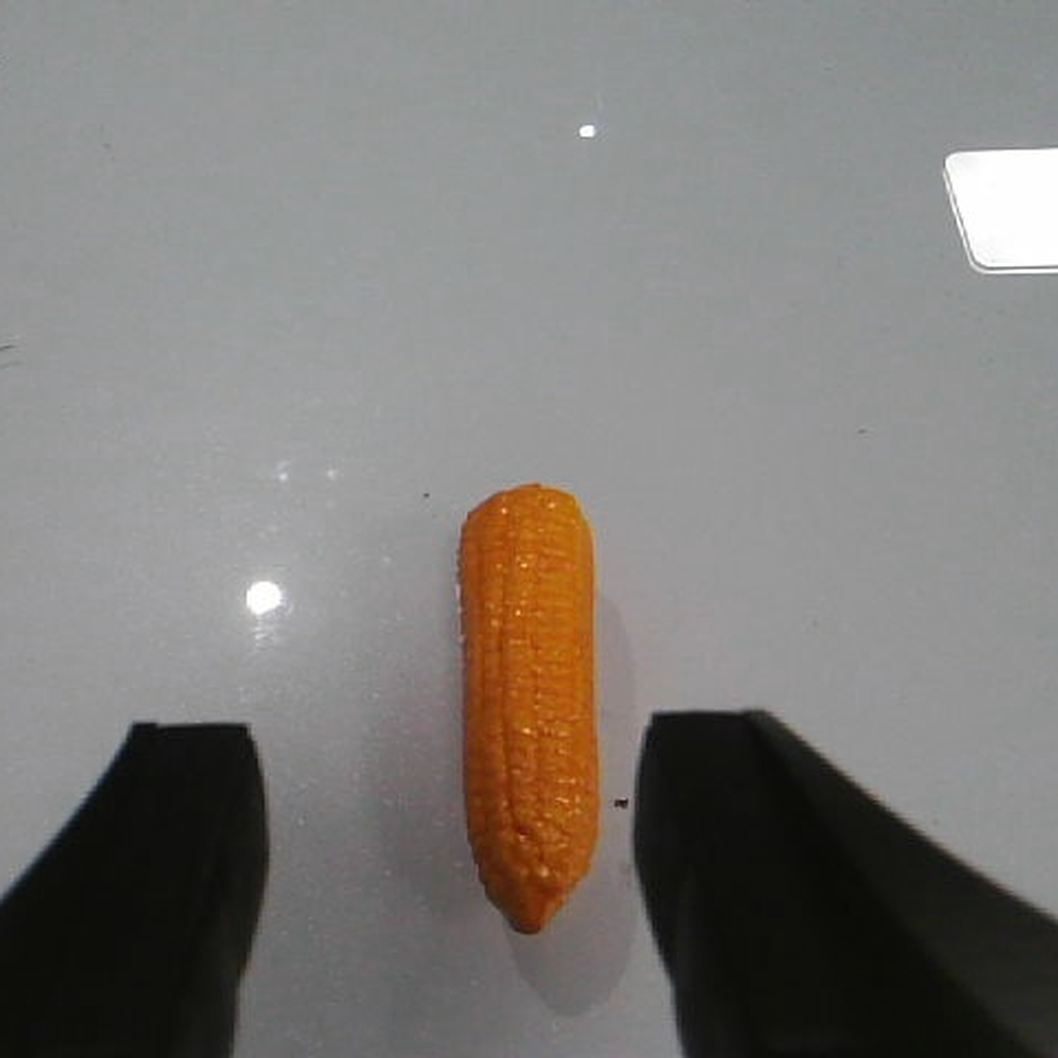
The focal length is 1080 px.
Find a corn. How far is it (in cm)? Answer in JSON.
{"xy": [527, 545], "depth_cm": 33.3}
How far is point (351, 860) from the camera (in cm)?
32.9
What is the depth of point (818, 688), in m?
0.346
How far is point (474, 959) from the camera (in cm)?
31.1
